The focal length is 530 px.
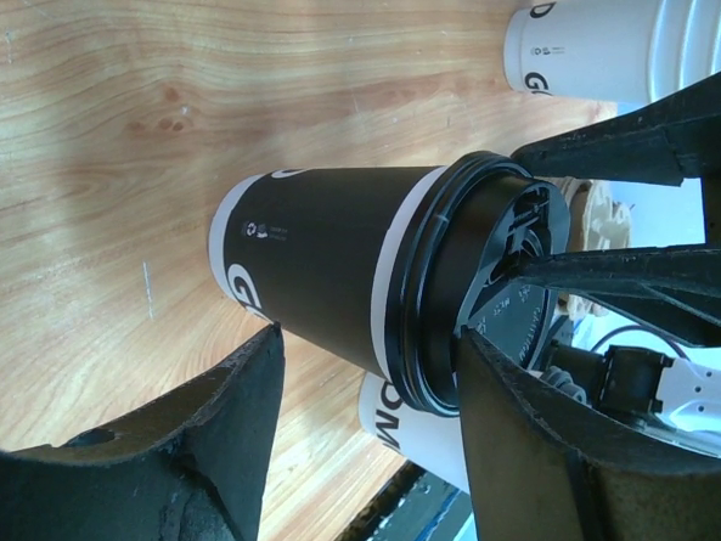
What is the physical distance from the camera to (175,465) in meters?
0.065

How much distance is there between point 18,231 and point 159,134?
5.8cm

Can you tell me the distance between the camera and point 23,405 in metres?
0.172

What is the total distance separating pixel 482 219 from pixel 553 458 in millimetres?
88

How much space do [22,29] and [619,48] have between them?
1.120 ft

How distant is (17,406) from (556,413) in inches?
6.62

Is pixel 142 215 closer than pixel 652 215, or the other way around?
pixel 142 215

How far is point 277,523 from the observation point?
28.9 cm

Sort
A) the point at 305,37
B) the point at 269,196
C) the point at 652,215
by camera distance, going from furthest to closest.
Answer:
1. the point at 652,215
2. the point at 305,37
3. the point at 269,196

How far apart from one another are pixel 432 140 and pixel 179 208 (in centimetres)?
19.2

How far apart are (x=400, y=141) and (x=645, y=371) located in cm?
40.3

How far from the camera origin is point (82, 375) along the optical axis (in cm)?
18.6

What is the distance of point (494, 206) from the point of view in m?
0.148

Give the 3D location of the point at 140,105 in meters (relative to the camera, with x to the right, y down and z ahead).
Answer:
(-0.077, -0.058, 0.185)

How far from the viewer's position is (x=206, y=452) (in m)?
0.076

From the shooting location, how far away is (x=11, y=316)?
16.5 centimetres

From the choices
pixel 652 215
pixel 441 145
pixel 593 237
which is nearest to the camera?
pixel 441 145

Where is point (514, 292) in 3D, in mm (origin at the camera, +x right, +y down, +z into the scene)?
(50, 7, 170)

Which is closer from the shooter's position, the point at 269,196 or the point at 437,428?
the point at 269,196

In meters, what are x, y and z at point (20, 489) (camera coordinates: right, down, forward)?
(-0.026, 0.017, 0.041)

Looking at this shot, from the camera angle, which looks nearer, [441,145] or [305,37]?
[305,37]

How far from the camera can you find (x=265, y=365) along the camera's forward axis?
11.7 centimetres

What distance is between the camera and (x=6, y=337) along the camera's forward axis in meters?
0.165
